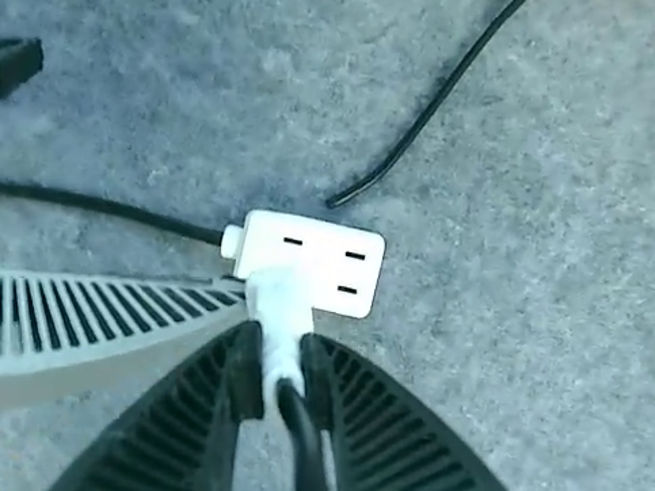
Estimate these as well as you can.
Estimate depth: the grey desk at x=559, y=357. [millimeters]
approximately 240 millimeters
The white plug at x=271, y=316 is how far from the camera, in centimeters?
approximately 14.1 centimeters
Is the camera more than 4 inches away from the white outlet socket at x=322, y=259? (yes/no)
yes
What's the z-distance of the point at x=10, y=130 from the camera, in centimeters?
approximately 23.6 centimeters
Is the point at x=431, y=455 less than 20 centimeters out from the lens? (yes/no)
yes
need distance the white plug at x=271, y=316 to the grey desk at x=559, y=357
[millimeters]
approximately 144 millimeters
